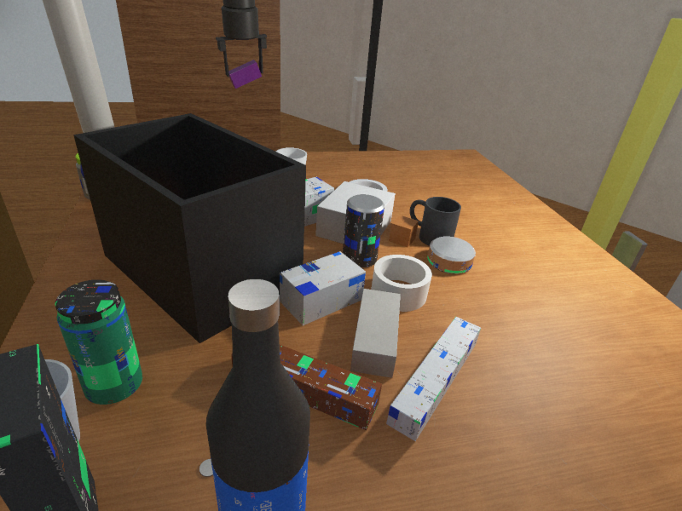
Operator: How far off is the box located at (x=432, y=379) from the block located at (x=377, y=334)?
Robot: 9.8cm
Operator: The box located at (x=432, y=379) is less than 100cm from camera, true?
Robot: Yes
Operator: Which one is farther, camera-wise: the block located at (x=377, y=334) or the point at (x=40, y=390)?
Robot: The block located at (x=377, y=334)
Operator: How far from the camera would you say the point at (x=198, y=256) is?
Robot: 57.5cm
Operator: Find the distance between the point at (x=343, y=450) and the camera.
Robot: 52.1cm
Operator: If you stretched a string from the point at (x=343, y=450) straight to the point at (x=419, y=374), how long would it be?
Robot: 13.6cm
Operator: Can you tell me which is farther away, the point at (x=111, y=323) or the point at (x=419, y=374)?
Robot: The point at (x=419, y=374)
